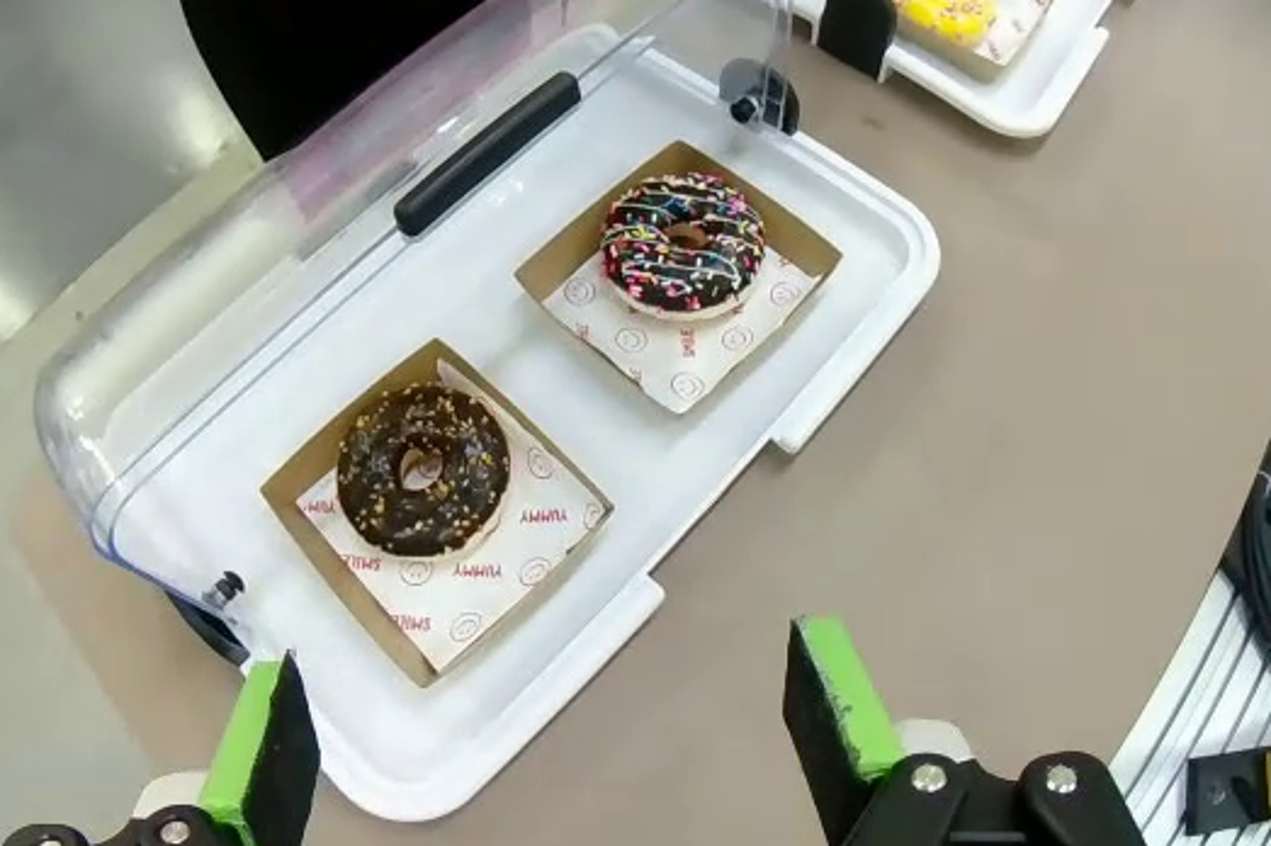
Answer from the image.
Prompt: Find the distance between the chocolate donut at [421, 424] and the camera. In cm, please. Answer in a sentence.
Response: Its depth is about 46.1 centimetres.

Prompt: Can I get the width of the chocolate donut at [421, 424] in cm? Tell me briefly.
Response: Around 9.1 centimetres across.

